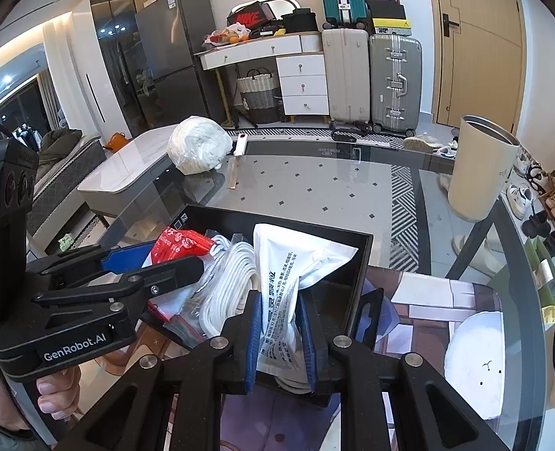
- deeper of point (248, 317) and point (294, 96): point (294, 96)
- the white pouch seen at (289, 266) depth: 11.8 cm
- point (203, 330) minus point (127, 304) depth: 4.7 cm
